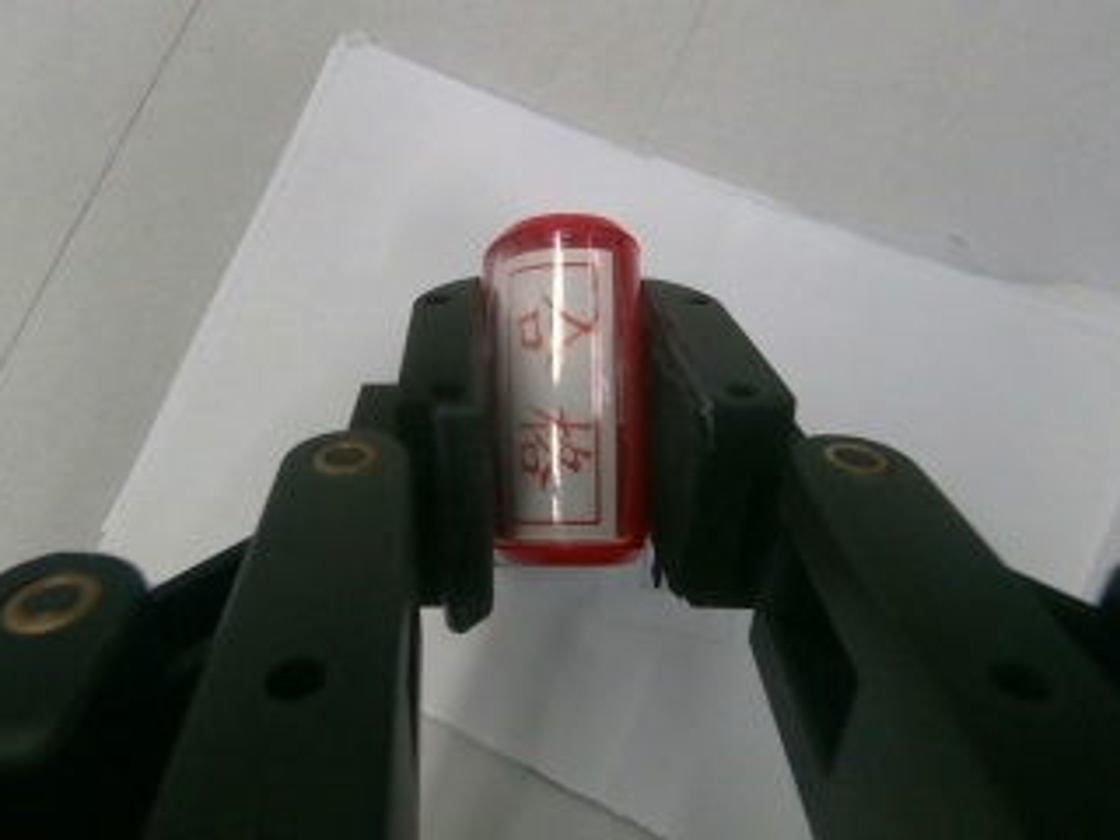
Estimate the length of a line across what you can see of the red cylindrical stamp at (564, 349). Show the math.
Real size ≈ 4.7 cm
Edge pixels: (559, 214), (572, 561)
Apparent size = √((572 − 559)² + (561 − 214)²) = 347 px
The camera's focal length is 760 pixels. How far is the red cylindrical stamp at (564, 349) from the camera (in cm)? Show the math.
Depth = focal length × real size / apparent size = 760 × 4.7 / 347 = 10.3 cm
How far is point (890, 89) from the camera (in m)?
0.143
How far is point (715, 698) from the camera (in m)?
0.125
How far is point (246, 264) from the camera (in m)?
0.138
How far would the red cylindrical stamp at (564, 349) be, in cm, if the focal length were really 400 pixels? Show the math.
Depth = focal length × real size / apparent size = 400 × 4.7 / 347 = 5.4 cm
